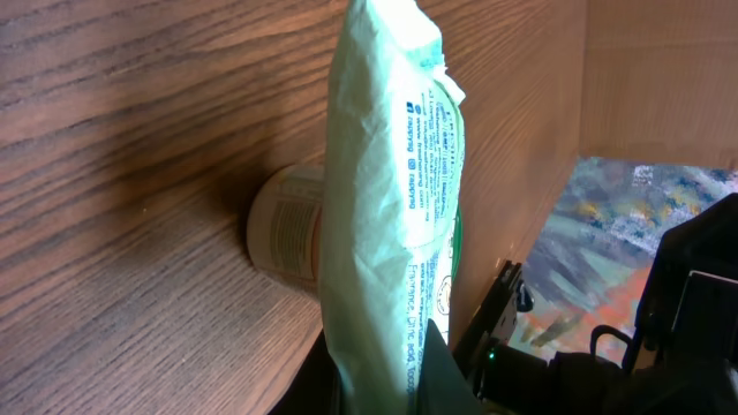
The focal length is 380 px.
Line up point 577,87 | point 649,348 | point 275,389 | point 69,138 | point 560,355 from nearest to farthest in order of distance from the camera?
point 69,138 < point 275,389 < point 649,348 < point 560,355 < point 577,87

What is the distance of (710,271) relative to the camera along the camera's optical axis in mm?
232

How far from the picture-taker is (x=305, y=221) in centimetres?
15.5

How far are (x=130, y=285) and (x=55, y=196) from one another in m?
0.043

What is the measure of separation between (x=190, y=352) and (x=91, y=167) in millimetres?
92

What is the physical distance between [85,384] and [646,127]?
853mm

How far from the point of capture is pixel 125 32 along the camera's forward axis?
13.1cm

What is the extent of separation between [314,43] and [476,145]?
0.749 ft

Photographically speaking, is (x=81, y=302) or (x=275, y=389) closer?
(x=81, y=302)

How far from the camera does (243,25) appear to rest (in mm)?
165

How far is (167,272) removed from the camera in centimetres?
15.7

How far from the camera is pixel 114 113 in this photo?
133 mm

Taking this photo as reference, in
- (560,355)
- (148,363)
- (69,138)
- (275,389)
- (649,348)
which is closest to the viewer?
(69,138)

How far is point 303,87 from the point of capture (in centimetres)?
19.7

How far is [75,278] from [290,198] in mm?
82

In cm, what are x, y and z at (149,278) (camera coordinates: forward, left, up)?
(15.2, 9.0, -2.9)

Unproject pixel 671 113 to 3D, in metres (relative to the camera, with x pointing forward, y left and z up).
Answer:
(0.654, -0.532, 0.167)

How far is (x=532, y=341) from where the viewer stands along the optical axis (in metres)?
1.246

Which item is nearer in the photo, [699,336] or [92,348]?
[92,348]

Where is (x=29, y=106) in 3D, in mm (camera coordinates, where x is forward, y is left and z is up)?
(115, 106, 32)

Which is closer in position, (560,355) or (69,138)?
(69,138)

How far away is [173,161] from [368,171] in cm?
12.2

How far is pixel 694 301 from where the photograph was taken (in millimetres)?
235
